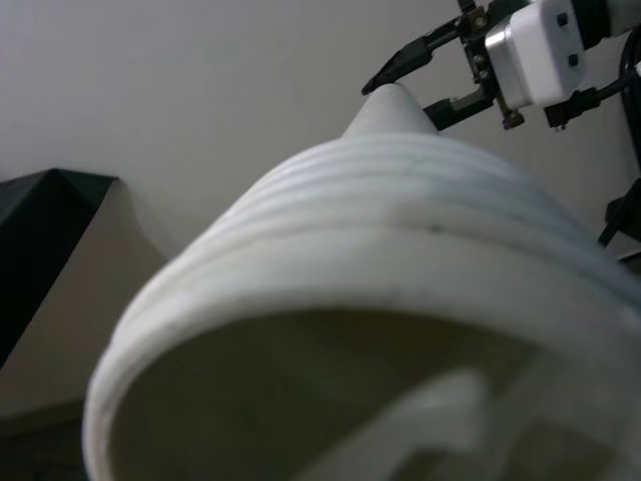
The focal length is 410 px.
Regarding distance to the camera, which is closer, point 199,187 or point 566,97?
point 566,97

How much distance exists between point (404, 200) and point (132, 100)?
0.716 meters

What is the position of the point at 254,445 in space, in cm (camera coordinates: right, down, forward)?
(-1.2, 3.6, 7.1)

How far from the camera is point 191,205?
0.790m

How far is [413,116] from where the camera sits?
15.8cm

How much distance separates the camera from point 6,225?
58.7 cm

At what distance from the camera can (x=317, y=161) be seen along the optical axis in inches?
3.51

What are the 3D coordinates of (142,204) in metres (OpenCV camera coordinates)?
(-0.344, -0.067, 0.771)

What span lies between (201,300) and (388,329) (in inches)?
1.46

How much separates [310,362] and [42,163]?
0.801m

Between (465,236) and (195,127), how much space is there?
716mm

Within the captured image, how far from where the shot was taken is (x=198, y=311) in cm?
6.3

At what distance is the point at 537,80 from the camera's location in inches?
6.72

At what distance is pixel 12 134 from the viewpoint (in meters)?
0.666

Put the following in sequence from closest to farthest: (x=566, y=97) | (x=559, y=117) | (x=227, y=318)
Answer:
1. (x=227, y=318)
2. (x=566, y=97)
3. (x=559, y=117)

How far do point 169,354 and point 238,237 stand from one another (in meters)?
0.026

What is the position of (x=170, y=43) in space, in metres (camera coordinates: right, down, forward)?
(-0.237, -0.306, 0.628)

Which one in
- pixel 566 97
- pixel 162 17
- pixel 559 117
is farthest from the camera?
pixel 162 17

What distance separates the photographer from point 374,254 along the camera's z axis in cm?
6.0

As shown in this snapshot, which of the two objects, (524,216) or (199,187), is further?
(199,187)

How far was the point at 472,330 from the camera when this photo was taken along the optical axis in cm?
7.5

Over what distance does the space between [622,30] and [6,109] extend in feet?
2.615
